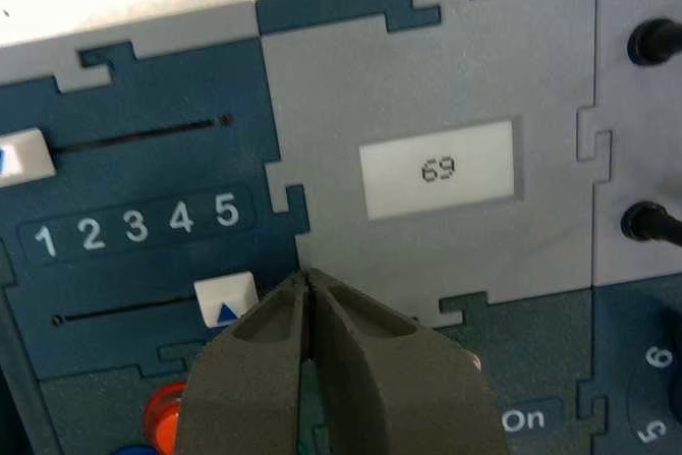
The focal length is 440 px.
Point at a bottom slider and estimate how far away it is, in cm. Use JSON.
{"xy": [226, 301], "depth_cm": 14.6}
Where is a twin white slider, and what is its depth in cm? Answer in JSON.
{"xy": [10, 158], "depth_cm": 12.1}
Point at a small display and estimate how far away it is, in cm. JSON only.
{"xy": [437, 170], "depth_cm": 14.1}
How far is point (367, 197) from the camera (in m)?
0.142
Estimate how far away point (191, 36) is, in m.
0.128
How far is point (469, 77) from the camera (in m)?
0.133
